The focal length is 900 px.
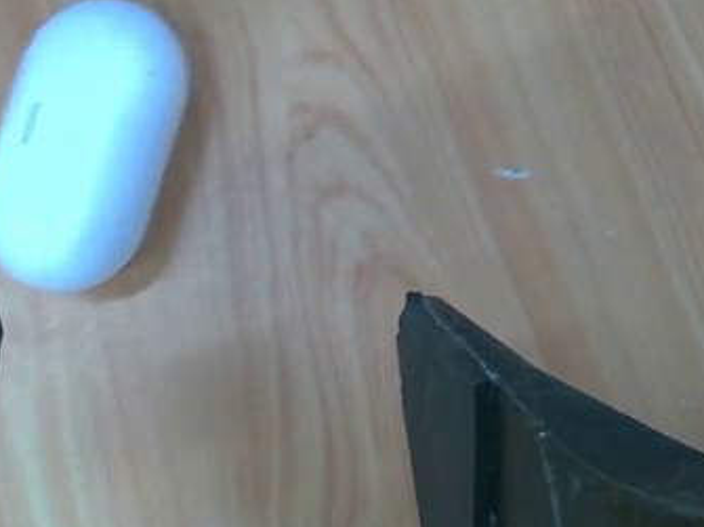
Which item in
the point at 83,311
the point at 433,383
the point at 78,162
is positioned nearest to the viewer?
the point at 433,383

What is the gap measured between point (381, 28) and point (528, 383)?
0.403 ft

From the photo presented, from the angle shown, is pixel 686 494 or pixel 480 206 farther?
pixel 480 206

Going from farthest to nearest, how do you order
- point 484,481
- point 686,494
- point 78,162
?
point 78,162 → point 484,481 → point 686,494

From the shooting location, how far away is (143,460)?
20.4 cm

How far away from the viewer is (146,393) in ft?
0.67

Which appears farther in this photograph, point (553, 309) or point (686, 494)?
point (553, 309)

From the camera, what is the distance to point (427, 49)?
0.21m

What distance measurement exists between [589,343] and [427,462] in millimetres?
81

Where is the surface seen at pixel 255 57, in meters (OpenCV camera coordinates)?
(-0.023, -0.049, 0.209)

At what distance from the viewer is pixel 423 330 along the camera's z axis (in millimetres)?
127

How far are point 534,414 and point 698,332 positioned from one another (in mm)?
115

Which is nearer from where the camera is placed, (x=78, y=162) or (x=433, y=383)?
(x=433, y=383)

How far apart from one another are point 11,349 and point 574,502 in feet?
0.55

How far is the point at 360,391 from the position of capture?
201 mm

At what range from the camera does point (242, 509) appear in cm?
20.1

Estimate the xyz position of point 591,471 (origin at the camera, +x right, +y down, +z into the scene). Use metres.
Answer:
(0.019, 0.017, 0.078)

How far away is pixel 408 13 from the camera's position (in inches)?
8.16

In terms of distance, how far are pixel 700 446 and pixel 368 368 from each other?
0.222 feet

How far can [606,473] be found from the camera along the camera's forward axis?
0.08 metres

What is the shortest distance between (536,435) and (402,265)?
11.6cm

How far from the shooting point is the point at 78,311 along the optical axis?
208 millimetres

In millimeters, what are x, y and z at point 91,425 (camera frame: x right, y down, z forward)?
(-61, 38, 205)
